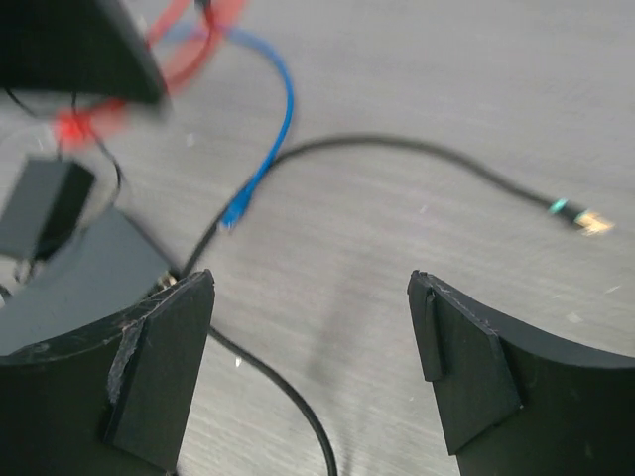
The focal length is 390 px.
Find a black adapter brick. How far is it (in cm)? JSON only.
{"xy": [43, 210], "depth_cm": 35.8}
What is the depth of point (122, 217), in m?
0.35
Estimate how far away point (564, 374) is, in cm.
5.8
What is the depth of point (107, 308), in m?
0.32
